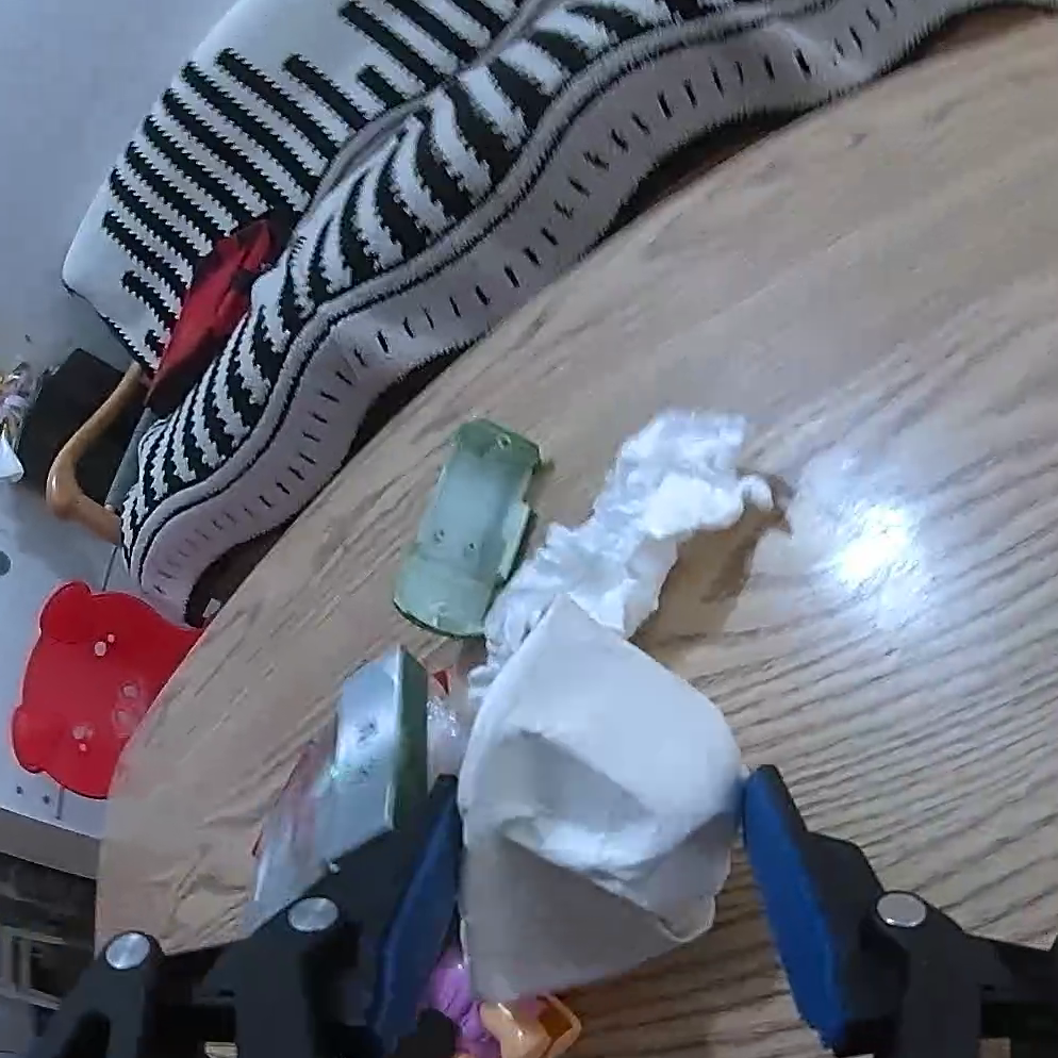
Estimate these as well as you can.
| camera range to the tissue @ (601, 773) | 10.7 cm |
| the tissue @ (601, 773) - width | 5.0 cm |
